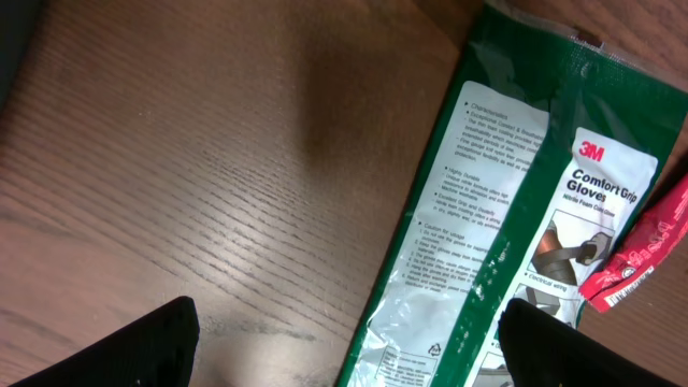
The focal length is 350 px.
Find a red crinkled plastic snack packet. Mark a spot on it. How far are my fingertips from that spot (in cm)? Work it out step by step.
Where the fingertips would meet: at (343, 317), depth ≈ 9.5 cm
Red crinkled plastic snack packet: at (658, 232), depth ≈ 20.1 cm
Forward = object depth - fingertip depth = 20.1 - 9.5 = 10.6 cm
Right of the fingertips ≈ 18.2 cm
Down from the fingertips ≈ -1.1 cm
Distance = sqrt(forward^2 + right^2 + down^2) = sqrt(10.6^2 + 18.2^2 + (-1.1)^2) = 21.1 cm
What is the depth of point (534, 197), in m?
0.193
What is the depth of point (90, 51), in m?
0.178
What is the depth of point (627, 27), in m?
0.190
